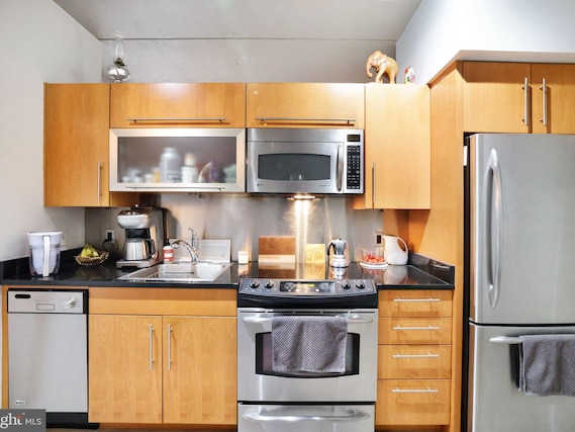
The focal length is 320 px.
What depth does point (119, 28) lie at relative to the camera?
2.53 m

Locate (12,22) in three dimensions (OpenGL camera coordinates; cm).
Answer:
(-160, 113, -195)

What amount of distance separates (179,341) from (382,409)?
1191 millimetres

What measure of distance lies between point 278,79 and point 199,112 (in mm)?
834

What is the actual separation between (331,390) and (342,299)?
1.63 feet

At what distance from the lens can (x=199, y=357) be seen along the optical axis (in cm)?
182

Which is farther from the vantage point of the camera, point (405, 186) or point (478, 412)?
point (405, 186)

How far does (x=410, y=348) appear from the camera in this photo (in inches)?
70.1

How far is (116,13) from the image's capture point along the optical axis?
2.35 m

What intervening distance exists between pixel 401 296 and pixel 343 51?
1963 mm

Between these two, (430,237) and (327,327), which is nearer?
(327,327)

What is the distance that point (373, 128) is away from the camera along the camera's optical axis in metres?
2.09

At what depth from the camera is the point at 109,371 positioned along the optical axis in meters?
1.85

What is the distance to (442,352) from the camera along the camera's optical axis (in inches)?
69.7

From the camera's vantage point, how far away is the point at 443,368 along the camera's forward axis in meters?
1.77

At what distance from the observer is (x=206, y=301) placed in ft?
5.99

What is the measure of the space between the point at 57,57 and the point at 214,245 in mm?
1663

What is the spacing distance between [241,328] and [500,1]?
2.21 m

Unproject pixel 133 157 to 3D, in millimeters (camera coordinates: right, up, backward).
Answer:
(-1011, 387, -2180)

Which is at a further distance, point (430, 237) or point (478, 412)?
point (430, 237)

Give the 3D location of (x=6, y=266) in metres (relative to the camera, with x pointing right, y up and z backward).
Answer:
(-1.59, -0.29, -1.90)
